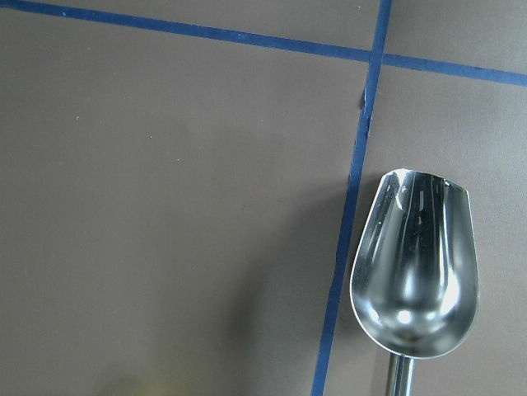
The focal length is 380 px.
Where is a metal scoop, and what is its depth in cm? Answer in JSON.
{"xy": [417, 265], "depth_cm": 30.8}
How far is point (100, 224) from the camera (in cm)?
34.6
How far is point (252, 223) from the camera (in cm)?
33.8
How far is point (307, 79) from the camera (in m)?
0.336
